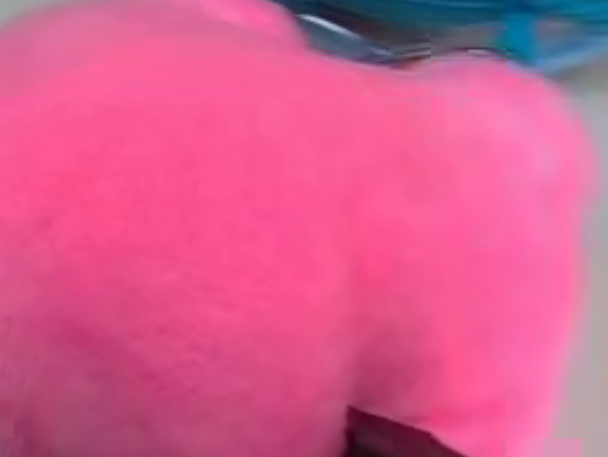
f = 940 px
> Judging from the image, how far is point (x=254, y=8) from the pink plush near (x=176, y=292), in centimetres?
around 5.1 centimetres
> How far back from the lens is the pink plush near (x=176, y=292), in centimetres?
around 8.0 centimetres
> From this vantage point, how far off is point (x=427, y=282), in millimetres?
around 95 millimetres
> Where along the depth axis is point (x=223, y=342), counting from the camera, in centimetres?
around 8.0 centimetres
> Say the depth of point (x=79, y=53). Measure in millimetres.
around 93 millimetres
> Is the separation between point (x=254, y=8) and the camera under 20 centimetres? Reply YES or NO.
YES
